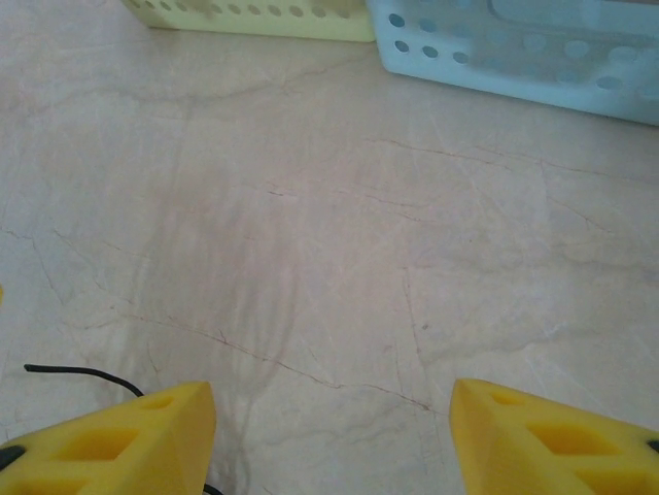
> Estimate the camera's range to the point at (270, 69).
24.8 centimetres
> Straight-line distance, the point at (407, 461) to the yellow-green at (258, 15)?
24.7 centimetres
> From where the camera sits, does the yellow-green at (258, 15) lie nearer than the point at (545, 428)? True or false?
False
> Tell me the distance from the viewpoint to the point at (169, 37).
29.1 centimetres
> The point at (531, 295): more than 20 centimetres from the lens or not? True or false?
False
